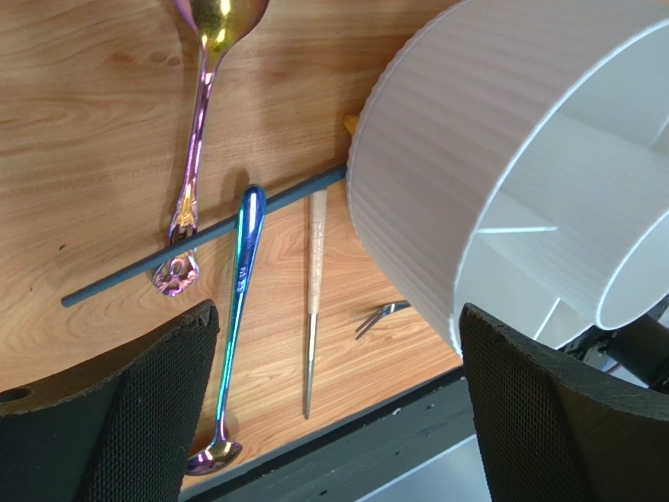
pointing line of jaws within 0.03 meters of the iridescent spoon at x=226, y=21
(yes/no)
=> No.
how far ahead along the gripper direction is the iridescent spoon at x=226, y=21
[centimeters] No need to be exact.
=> 7
